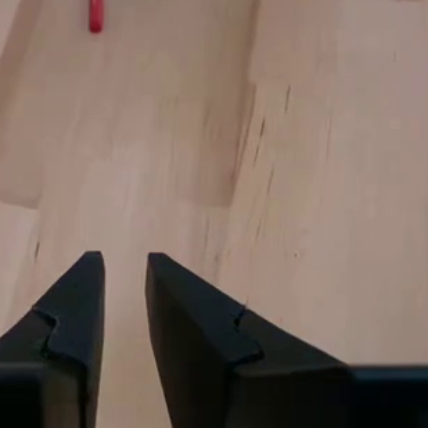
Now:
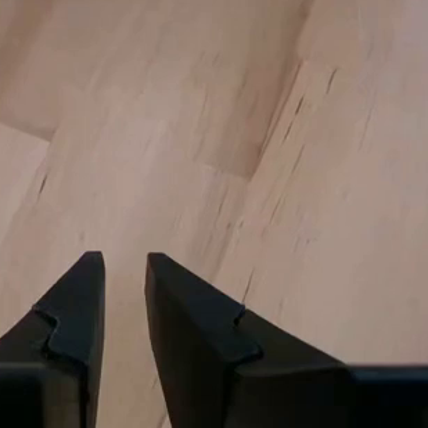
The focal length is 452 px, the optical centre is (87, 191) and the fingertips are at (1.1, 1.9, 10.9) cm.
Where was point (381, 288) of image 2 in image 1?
[374, 291]
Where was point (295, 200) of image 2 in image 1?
[275, 218]
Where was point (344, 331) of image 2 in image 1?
[346, 339]
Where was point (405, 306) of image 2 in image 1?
[400, 305]
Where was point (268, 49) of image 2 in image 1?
[222, 80]
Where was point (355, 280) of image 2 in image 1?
[347, 287]
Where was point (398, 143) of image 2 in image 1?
[362, 144]
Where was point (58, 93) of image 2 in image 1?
[37, 161]
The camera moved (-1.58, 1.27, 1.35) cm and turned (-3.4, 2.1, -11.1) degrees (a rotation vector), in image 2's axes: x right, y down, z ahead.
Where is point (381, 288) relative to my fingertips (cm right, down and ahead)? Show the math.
Same point in image 1: (374, 291)
Lens distortion: small
Without the rotation = (374, 291) rotated by (3.4, -2.1, 11.1) degrees = (326, 311)
Parallax in x = 326 - 381 = -55 px
Pixels from centre = 326 - 87 = 239 px
Depth = (focal length * move right - pixels from centre * move ahead) / parallax = (452 * (-1.58) - 239 * 1.35) / (-55) = (-714.16 - 322.65) / (-55) = -1036.81 / (-55) = 18.9 cm
Right of the camera: about 12.5 cm
Down from the camera: about 4.1 cm
From the fingertips = (right, down, depth) - fingertips = (12.5, 4.1, 18.9) - (1.1, 1.9, 10.9) = (11.4, 2.2, 8.0) cm
Between the fingers? no
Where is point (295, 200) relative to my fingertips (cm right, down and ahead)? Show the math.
Same point in image 1: (275, 218)
Lens distortion: small
Without the rotation = (275, 218) rotated by (3.4, -2.1, 11.1) degrees = (249, 225)
Parallax in x = 249 - 295 = -46 px
Pixels from centre = 249 - 87 = 162 px
Depth = (focal length * move right - pixels from centre * move ahead) / parallax = (452 * (-1.58) - 162 * 1.35) / (-46) = (-714.16 - 218.7) / (-46) = -932.86 / (-46) = 20.3 cm
Right of the camera = (x - centre x) * depth / focal length = (295 - 87) * 20.3 / 452 = 9.3 cm
Down from the camera = (y - centre y) * depth / focal length = (200 - 191) * 20.3 / 452 = 0.4 cm
From the fingertips = (right, down, depth) - fingertips = (9.3, 0.4, 20.3) - (1.1, 1.9, 10.9) = (8.2, -1.5, 9.4) cm
Between the fingers? no
